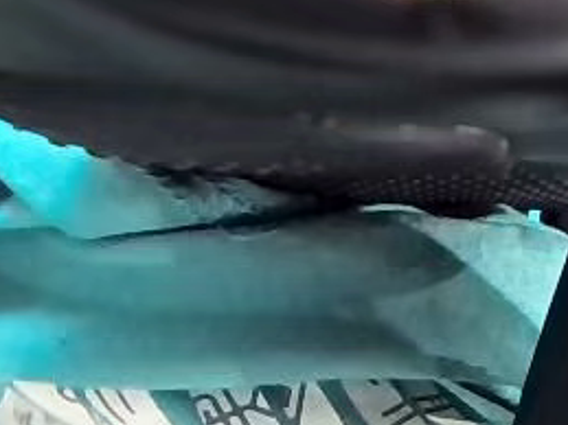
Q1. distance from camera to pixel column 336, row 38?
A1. ~2.1 inches.

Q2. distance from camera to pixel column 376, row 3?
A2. ~2.0 inches.

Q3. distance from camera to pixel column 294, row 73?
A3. ~2.3 inches.

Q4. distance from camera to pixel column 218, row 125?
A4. ~2.6 inches.

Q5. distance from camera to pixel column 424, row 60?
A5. ~2.1 inches.

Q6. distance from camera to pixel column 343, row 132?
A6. ~2.5 inches.

